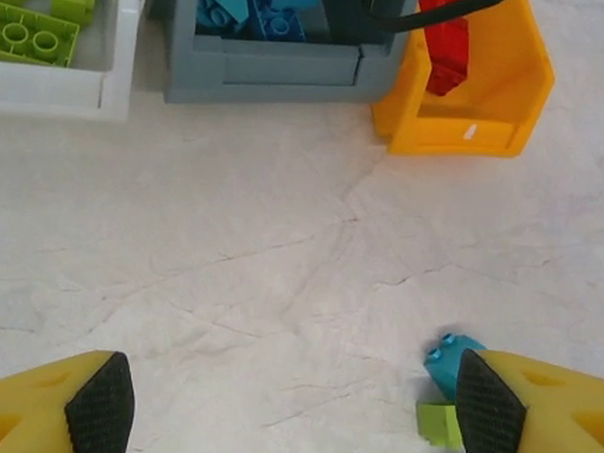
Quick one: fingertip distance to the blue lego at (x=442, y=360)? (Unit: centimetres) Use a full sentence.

The straight-line distance between the gripper tips and the blue lego at (x=442, y=360) is 29.4 centimetres.

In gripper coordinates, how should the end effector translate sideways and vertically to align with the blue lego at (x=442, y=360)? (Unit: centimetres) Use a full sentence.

The in-plane displacement from the gripper axis to the blue lego at (x=442, y=360) amounts to 9.9 centimetres to the right and 19.3 centimetres down.

